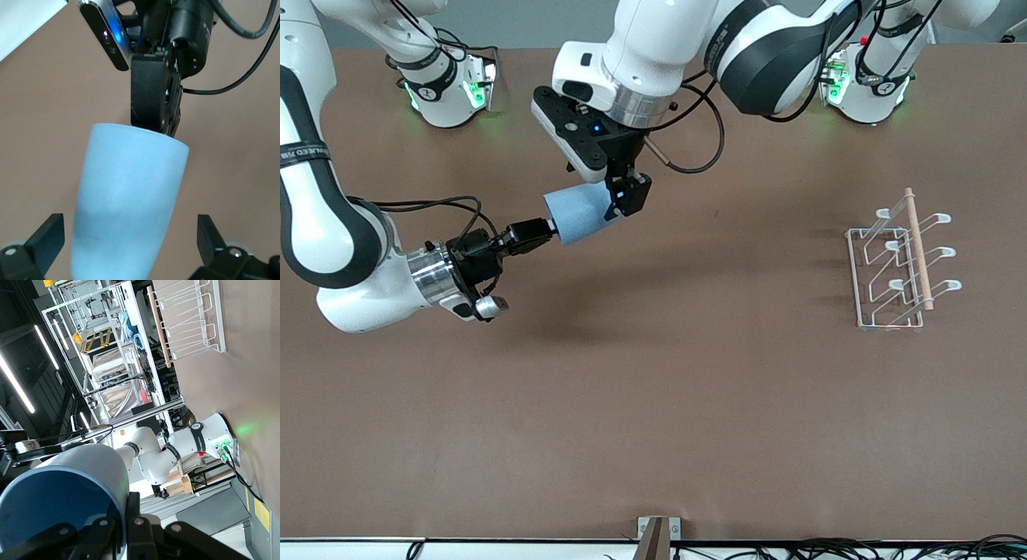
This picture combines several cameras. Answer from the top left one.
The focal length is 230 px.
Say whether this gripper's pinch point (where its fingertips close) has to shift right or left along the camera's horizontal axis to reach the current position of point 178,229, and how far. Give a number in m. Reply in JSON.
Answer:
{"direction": "right", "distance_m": 0.099}

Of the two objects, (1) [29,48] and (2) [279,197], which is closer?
(2) [279,197]

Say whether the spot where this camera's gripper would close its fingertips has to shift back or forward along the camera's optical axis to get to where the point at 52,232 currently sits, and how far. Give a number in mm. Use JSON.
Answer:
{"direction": "back", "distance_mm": 31}

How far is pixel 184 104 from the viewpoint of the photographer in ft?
2.037

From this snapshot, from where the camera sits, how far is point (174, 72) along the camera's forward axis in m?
0.202

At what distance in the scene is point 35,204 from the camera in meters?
0.527

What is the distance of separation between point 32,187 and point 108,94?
298mm

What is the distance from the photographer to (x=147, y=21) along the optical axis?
0.213 metres

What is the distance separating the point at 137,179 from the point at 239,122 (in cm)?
55.0

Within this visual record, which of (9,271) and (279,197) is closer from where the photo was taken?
(9,271)

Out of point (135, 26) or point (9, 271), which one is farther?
point (135, 26)

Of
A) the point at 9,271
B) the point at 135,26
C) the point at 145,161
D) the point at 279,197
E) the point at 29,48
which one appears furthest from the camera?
the point at 29,48

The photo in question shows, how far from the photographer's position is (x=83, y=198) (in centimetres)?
16.2

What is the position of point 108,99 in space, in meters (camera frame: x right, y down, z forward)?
(-0.083, -0.108, 0.607)

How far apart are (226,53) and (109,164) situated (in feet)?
2.124

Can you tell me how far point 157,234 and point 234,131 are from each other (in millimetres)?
520

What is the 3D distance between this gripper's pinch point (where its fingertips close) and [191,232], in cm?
42.7

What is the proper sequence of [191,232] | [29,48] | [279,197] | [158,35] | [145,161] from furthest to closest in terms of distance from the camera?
[29,48]
[279,197]
[191,232]
[158,35]
[145,161]

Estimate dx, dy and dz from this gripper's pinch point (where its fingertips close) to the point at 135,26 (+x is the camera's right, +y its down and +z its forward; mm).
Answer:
(2, -187, 82)

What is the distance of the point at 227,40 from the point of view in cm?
68.2

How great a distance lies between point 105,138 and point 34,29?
63.2 centimetres

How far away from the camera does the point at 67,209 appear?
530mm

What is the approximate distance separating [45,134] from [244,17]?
27.51 inches

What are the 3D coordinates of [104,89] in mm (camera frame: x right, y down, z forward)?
(-96, -134, 612)

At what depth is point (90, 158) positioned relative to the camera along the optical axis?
16.6cm

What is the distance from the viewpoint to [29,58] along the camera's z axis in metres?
0.618

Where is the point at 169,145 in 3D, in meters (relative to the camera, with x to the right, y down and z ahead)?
(0.021, 0.003, 0.158)
